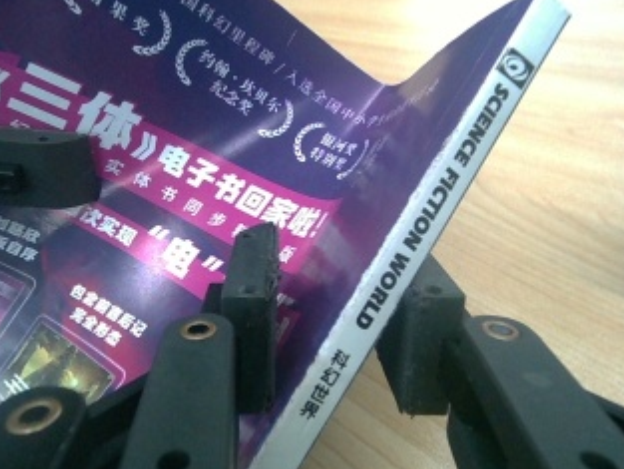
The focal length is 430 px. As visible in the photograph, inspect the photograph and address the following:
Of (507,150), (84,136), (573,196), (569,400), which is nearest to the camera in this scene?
(569,400)

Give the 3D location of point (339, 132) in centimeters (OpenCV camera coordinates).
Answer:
(0.9, -3.5, 14.8)

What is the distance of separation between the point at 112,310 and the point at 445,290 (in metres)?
0.102

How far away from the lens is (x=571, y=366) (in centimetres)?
15.0

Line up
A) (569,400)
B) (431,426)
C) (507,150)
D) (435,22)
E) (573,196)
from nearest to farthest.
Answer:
(569,400), (431,426), (573,196), (507,150), (435,22)

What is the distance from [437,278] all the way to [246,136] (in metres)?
0.090

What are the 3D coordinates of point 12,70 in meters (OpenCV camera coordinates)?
(-0.088, -0.048, 0.122)

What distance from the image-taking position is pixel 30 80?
4.86 inches

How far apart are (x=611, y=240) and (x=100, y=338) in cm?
19.2

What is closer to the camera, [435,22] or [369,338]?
[369,338]

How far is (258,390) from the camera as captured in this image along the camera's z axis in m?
0.075

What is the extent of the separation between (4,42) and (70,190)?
4.5 centimetres

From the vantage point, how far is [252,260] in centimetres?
8.7

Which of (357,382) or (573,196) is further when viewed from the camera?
(573,196)

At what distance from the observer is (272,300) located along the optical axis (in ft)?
0.264

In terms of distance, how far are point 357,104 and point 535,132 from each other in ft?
0.410

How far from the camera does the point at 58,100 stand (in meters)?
0.127

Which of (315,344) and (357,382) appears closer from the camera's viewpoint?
(315,344)

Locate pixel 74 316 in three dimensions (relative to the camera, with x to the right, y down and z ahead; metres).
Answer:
(-0.074, 0.025, 0.129)

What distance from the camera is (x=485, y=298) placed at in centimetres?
17.2

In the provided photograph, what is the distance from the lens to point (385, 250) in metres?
0.070

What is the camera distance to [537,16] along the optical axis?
75 millimetres
